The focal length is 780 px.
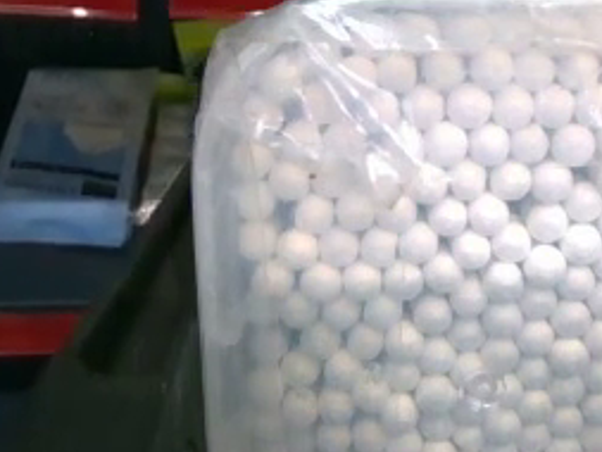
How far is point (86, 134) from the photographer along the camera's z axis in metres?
0.74

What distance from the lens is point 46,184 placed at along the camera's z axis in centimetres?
71.7

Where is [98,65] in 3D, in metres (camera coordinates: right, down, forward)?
(-0.205, -0.167, 0.825)

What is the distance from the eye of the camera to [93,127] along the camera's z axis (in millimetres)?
750

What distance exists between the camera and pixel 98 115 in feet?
2.48

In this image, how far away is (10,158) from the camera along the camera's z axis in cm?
72.3

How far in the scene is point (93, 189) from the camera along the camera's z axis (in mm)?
718

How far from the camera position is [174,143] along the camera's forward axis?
0.76 metres

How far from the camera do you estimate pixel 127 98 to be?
2.561 feet

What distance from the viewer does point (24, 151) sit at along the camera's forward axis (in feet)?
2.39
